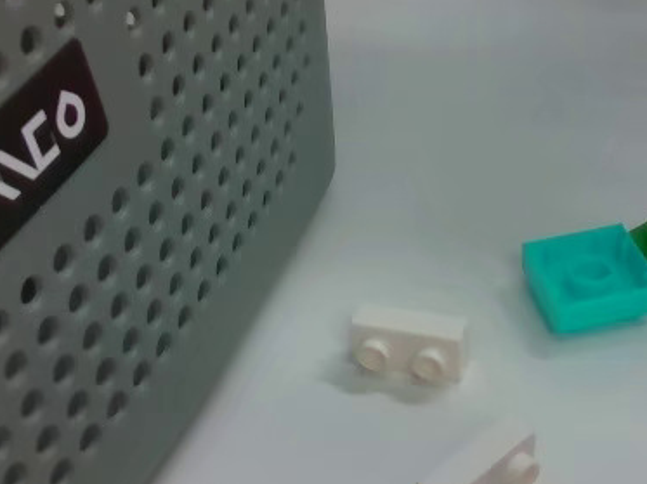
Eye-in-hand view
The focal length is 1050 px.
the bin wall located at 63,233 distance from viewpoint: 21 cm
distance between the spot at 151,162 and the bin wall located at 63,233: 3 cm
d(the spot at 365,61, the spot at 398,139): 6 cm
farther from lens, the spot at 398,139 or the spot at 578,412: the spot at 398,139
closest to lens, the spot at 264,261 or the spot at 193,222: the spot at 193,222
